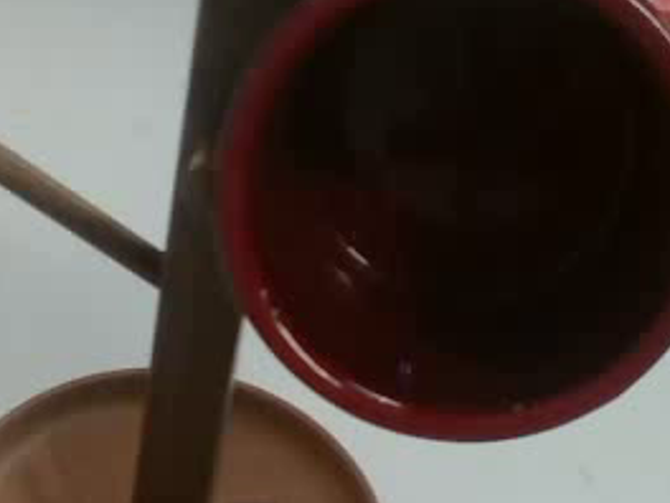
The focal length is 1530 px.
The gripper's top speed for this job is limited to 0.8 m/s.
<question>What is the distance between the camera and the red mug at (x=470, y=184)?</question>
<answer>0.377 metres</answer>
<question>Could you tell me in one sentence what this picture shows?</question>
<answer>A glossy red mug is seen from above beside a wooden post with a peg and a round wooden base, against a pale surface.</answer>
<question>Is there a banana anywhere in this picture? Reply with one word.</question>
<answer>No</answer>
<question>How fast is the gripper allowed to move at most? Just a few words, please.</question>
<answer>0.8 m/s</answer>
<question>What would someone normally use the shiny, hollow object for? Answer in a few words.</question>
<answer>Holding drinks</answer>
